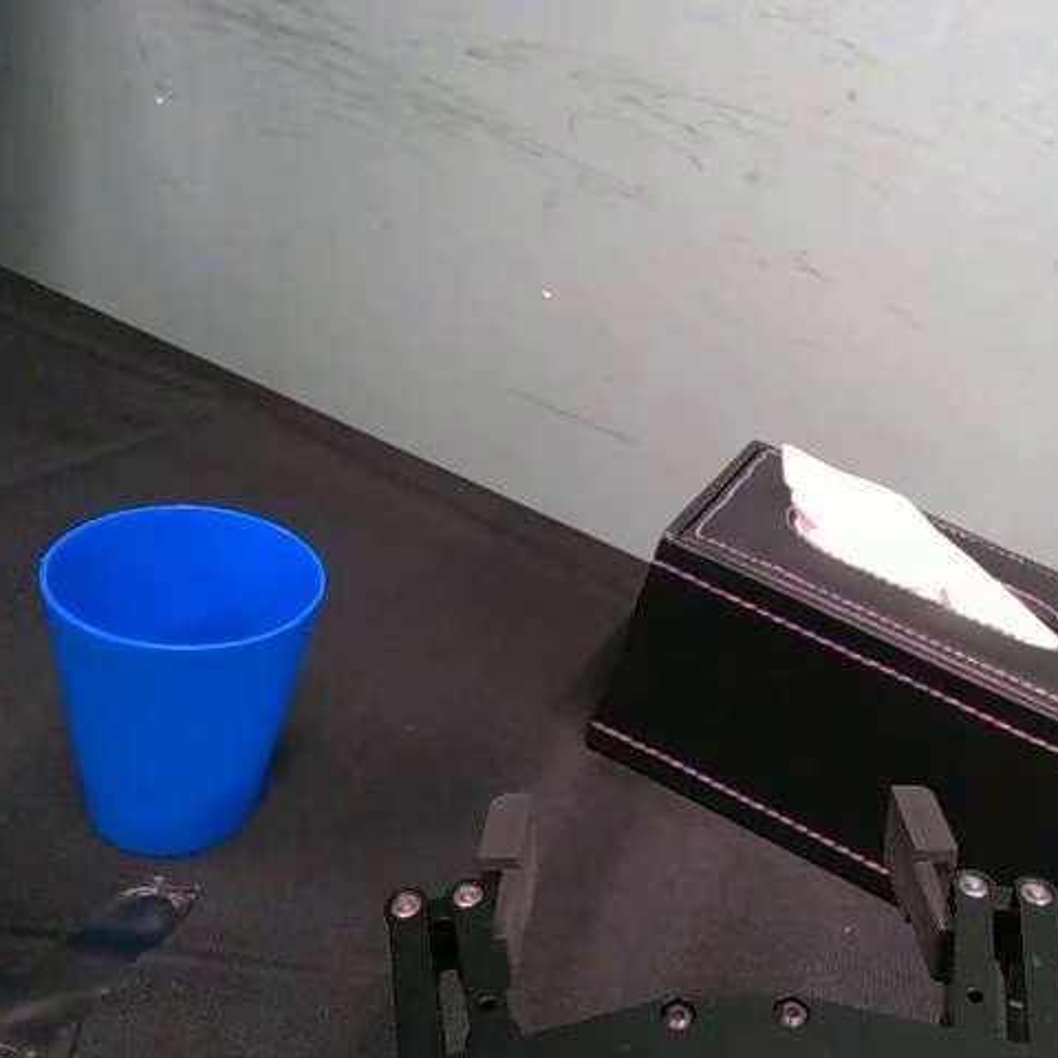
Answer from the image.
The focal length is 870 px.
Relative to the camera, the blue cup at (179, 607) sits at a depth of 25.3 centimeters.
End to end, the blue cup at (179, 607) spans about 9.3 centimeters.
